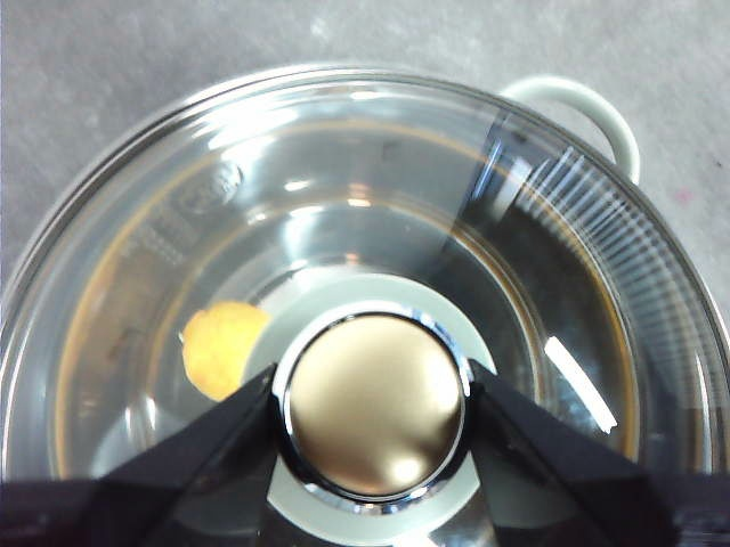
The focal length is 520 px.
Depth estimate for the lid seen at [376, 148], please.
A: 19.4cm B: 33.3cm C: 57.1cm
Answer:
A
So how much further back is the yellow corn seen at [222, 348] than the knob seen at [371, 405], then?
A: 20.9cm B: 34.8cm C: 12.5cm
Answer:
C
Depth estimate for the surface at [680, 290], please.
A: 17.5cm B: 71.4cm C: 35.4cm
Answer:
A
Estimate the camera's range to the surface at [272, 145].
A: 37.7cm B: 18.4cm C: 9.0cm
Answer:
B
